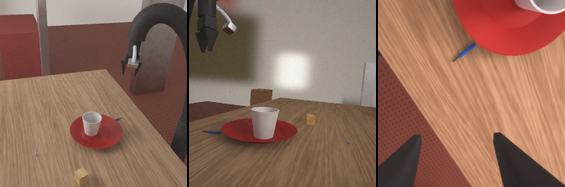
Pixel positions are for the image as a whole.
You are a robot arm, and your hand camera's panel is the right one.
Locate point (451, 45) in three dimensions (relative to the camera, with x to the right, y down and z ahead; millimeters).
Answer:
(-42, -99, 322)

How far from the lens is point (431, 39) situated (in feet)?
1.020

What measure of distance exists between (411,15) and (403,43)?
56mm

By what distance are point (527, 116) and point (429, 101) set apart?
10.11 inches

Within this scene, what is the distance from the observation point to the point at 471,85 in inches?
14.36

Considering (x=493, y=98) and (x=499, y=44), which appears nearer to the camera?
(x=499, y=44)

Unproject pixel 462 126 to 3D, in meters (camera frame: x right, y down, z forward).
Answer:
(-0.024, 0.086, 0.408)

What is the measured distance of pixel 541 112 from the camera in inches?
16.64

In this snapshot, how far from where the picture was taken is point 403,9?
283mm

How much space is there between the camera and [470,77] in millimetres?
356

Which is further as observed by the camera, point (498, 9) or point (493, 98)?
point (493, 98)

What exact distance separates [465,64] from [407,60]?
0.405 feet

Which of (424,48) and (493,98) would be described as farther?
(493,98)

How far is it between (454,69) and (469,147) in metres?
0.231

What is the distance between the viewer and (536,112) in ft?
1.379

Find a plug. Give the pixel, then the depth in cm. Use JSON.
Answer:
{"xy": [465, 51], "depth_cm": 32.2}

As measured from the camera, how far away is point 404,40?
30.4cm

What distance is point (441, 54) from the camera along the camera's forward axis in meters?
0.326
